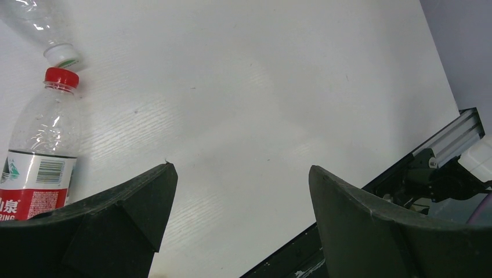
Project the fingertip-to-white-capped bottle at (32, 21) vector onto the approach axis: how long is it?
23.1 centimeters
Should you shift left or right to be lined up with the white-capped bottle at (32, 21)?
left
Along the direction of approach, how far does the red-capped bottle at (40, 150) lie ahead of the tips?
7.4 centimeters
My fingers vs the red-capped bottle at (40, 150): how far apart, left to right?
21.6 centimeters left
